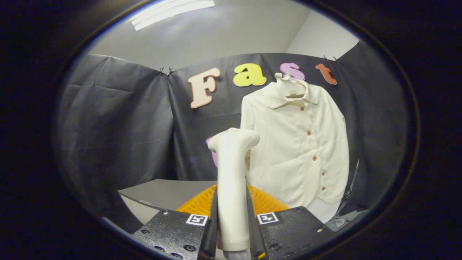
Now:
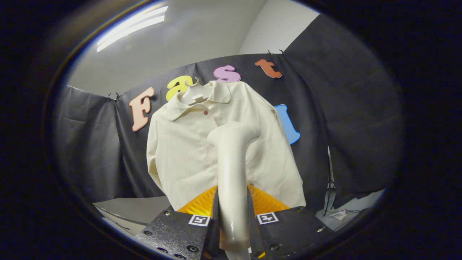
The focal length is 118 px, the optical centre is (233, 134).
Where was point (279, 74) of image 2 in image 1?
[335, 81]
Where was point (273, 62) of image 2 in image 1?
[330, 69]
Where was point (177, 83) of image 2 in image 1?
[245, 69]
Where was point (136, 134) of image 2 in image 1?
[194, 111]
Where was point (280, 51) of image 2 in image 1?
[333, 58]
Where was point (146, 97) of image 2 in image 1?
[210, 77]
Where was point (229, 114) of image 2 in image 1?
[317, 114]
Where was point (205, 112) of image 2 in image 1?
[302, 108]
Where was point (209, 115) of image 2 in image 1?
[305, 111]
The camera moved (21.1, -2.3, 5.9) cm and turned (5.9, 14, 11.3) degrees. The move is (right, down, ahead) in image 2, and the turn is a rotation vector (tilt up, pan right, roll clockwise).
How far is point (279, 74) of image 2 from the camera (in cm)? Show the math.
Match in image 1: (335, 81)
Lens distortion: too large to triangulate
Depth ≈ 83.1 cm
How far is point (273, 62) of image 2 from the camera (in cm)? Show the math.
Match in image 1: (330, 69)
Lens distortion: too large to triangulate
Depth ≈ 87.5 cm
